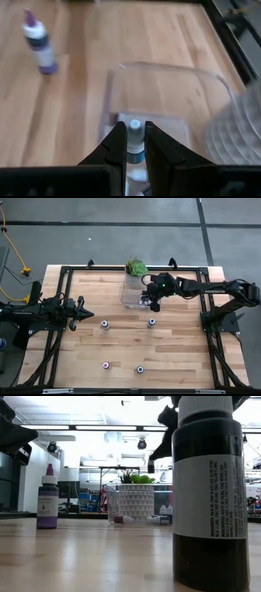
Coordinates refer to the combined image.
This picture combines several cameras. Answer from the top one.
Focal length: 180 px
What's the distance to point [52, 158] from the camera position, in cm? 24.7 cm
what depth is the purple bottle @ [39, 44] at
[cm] 27.0 cm
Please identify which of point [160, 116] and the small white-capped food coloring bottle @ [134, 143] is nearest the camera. The small white-capped food coloring bottle @ [134, 143]
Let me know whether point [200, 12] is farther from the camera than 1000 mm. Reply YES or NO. NO
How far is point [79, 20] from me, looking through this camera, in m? 0.422 m
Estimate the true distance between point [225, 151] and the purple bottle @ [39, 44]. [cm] 31.1 cm
